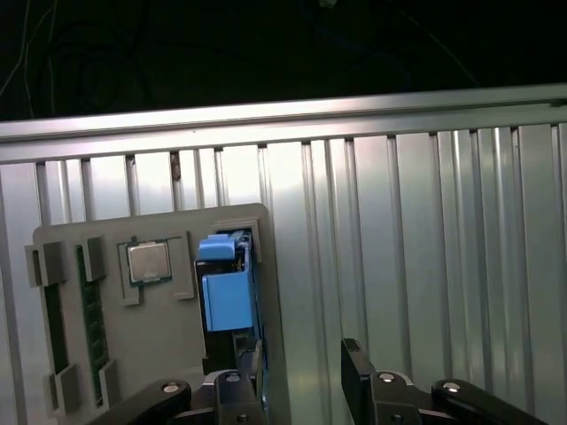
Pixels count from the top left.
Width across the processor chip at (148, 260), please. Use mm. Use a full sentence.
The span of the processor chip at (148, 260) from edge to edge is 33 mm.
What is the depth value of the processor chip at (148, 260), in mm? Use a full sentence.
The depth of the processor chip at (148, 260) is 299 mm.
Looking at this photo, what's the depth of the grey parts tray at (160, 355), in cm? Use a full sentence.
Looking through the camera, the grey parts tray at (160, 355) is about 31.1 cm away.
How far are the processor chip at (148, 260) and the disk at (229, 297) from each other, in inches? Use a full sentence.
The segment joining the processor chip at (148, 260) and the disk at (229, 297) has a length of 6.5 in.
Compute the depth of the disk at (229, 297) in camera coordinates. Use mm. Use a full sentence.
The disk at (229, 297) lies at roughly 160 mm from the camera.
